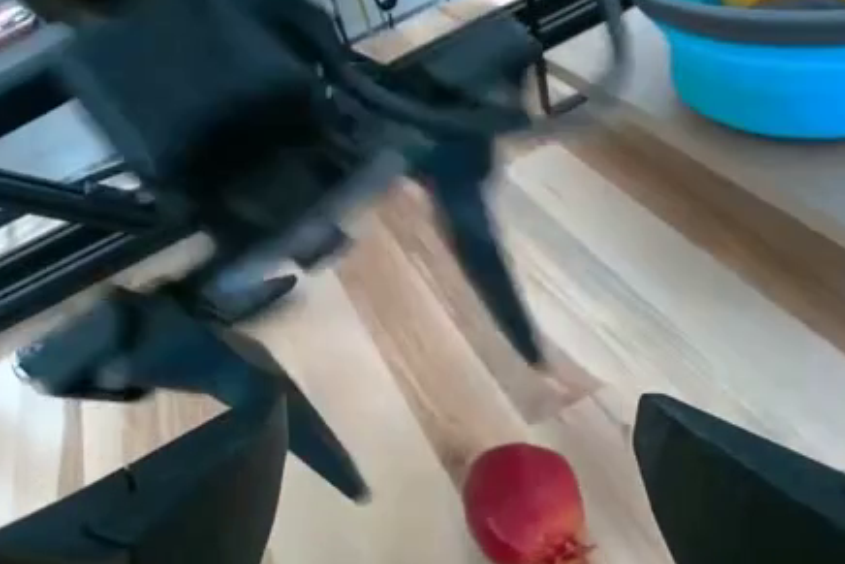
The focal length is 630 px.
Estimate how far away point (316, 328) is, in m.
0.370
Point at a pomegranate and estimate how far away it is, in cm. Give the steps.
Pixel: (526, 506)
Endpoints: (468, 523), (582, 500)
Apparent span = √((582 - 468)² + (523 - 500)²) = 116 px
True span ≈ 4.2 cm
Distance = focal length × true span / apparent span = 630 × 4.2 / 116 = 22.8 cm
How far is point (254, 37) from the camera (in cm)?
15.1
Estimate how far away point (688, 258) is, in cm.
32.6
